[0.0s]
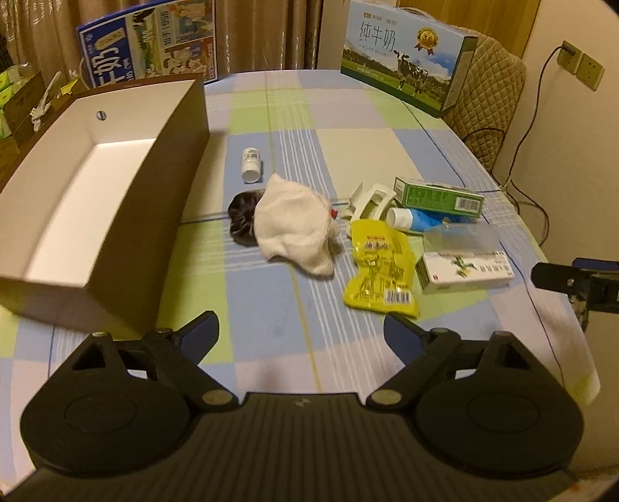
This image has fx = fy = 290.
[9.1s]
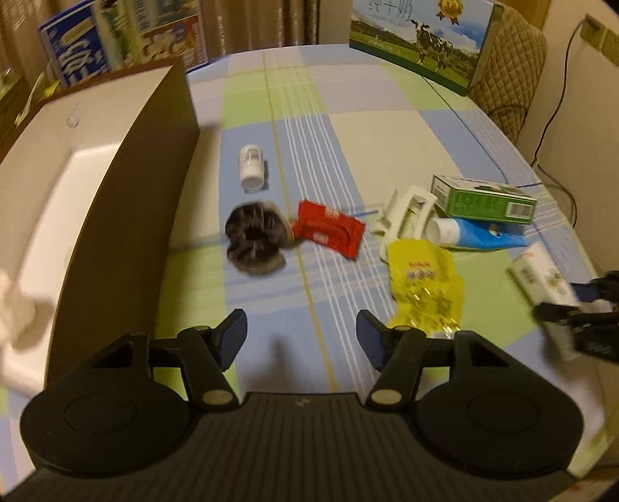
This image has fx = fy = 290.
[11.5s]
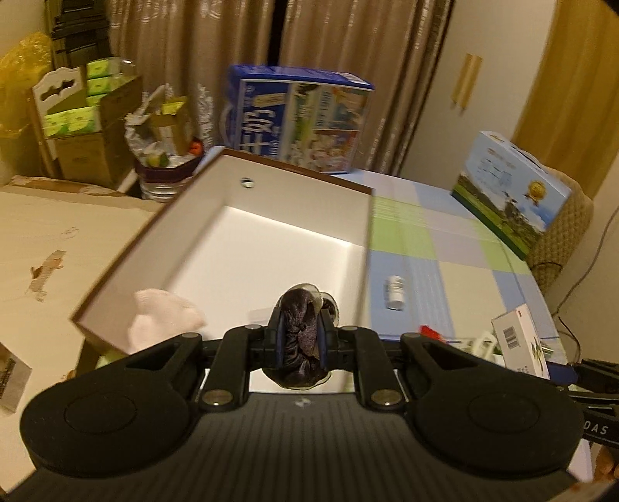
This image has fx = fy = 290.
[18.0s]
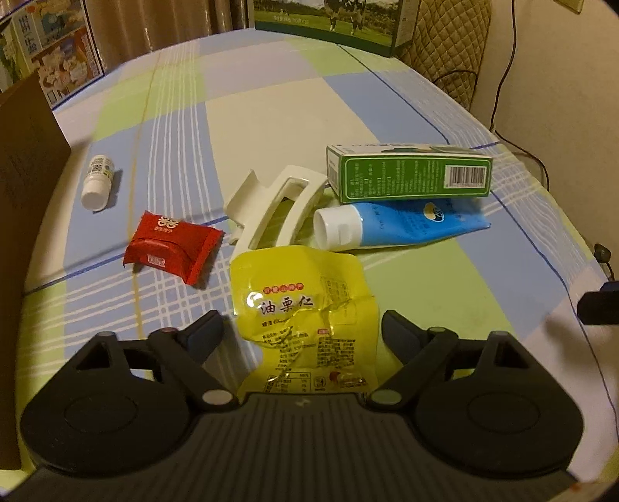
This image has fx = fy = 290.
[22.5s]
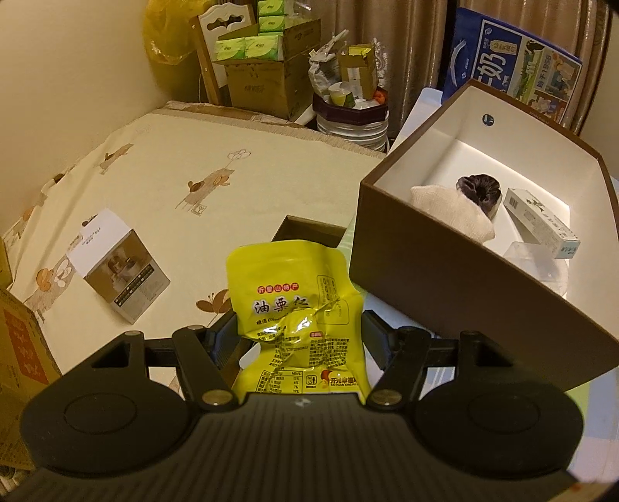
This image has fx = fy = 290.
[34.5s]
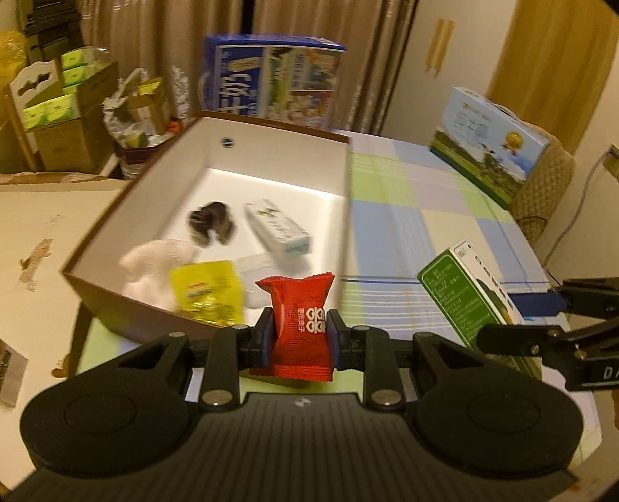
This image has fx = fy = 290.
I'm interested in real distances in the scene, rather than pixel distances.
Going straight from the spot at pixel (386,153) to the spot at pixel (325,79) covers 23 cm.
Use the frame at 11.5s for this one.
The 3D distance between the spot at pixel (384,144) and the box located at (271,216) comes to 116 cm.
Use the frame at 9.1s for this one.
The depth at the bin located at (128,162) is 17 cm.
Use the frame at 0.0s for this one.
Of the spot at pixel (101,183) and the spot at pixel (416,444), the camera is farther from the spot at pixel (101,183).
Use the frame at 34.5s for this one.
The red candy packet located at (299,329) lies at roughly 13 cm from the camera.
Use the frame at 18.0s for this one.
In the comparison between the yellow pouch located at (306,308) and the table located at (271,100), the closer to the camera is the yellow pouch.
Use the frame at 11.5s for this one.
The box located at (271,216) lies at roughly 49 cm from the camera.
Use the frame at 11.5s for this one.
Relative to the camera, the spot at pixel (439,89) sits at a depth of 108 cm.
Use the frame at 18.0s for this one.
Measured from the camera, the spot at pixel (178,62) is 35 cm away.
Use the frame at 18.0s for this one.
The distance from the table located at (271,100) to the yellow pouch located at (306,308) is 23 cm.
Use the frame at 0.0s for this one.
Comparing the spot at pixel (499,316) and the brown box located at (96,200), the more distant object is the brown box located at (96,200).
